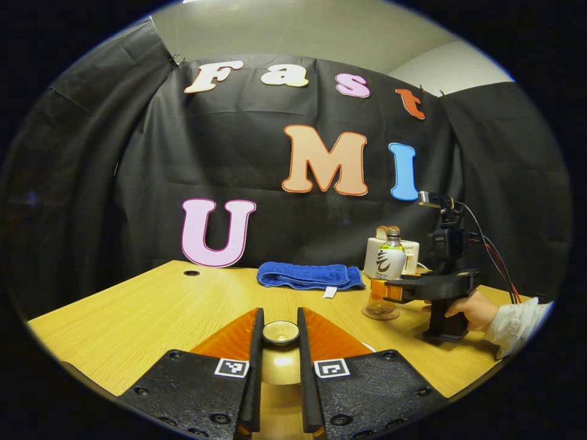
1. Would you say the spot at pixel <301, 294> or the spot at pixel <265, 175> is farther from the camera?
spot at pixel <265, 175>
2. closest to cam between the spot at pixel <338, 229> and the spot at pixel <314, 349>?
spot at pixel <314, 349>
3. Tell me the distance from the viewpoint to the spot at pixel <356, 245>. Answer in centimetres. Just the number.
76.1
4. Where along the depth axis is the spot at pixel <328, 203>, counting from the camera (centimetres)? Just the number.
74.9
